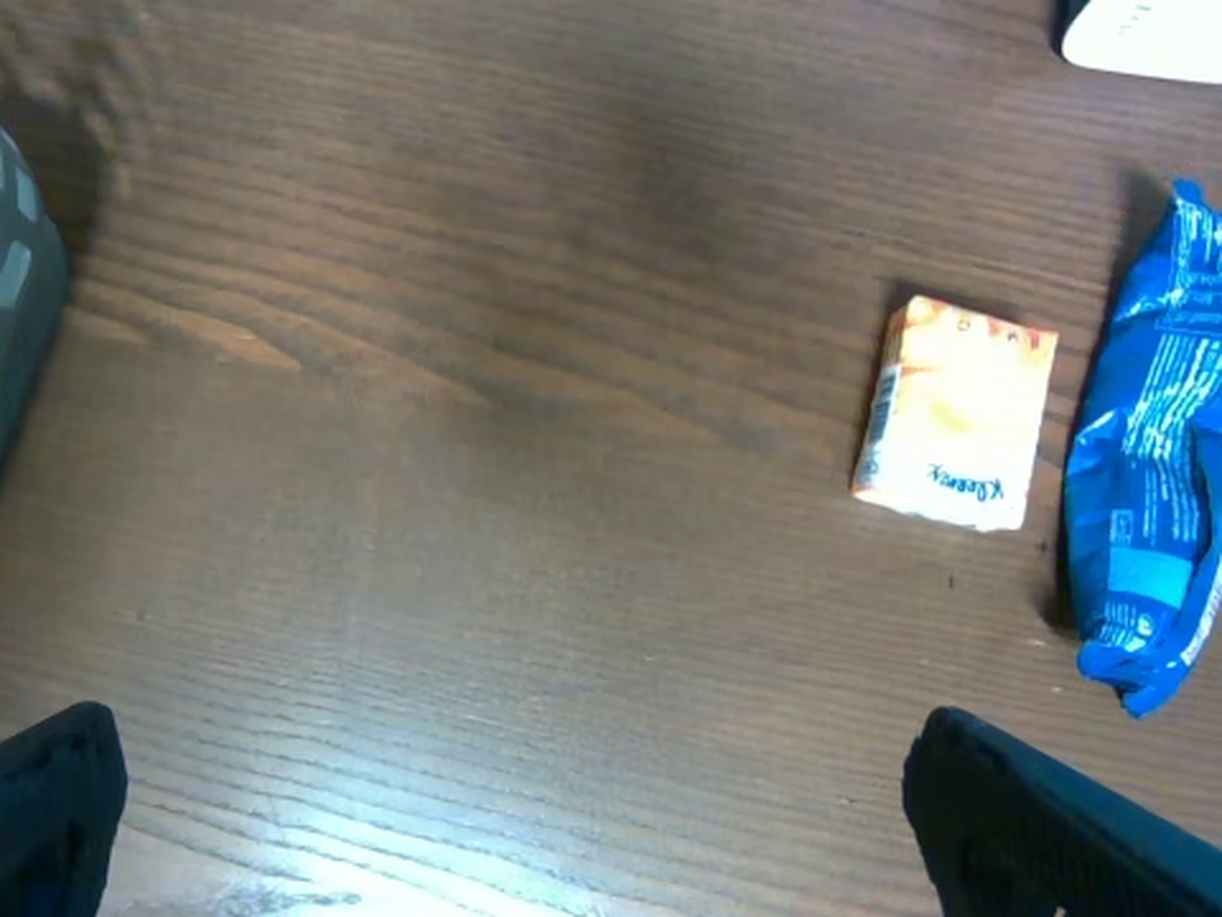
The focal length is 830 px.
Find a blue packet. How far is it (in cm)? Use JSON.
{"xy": [1179, 393], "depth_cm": 30.0}
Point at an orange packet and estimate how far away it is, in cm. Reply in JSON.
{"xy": [953, 431], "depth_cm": 29.1}
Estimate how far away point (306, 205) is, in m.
0.34
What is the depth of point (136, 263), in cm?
33.1
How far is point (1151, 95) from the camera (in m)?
0.34
